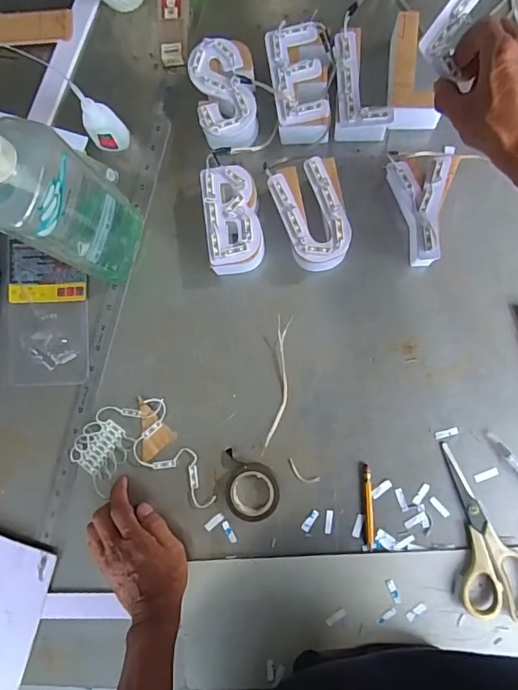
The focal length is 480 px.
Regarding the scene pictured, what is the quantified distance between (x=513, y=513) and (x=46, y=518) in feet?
1.727

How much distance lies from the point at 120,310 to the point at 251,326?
16.0 centimetres

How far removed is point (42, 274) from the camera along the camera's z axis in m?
0.590

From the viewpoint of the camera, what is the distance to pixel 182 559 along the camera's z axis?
1.706 feet

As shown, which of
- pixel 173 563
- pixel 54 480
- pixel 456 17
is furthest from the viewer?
pixel 54 480

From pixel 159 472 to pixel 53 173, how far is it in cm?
33.5

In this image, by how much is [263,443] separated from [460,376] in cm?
23.5

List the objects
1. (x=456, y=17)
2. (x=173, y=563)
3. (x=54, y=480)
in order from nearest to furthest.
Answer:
(x=456, y=17) → (x=173, y=563) → (x=54, y=480)

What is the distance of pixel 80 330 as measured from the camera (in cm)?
57.1

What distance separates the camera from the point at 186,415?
0.557 meters

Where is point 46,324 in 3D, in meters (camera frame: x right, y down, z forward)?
(-0.257, -0.025, 0.575)

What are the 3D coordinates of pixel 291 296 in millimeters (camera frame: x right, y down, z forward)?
(38, -57, 554)

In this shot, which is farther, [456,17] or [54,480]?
[54,480]

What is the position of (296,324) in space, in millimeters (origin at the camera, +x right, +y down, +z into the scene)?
(44, -23, 551)

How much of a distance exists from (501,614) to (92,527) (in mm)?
444

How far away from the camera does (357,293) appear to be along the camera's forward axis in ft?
1.819

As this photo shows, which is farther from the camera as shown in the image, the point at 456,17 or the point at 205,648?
the point at 205,648

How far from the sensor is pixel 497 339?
532mm

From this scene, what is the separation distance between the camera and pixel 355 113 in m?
0.513

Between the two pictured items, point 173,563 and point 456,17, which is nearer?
point 456,17

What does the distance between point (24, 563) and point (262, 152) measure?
0.559 meters

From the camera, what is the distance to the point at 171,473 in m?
0.550

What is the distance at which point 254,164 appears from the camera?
0.578m
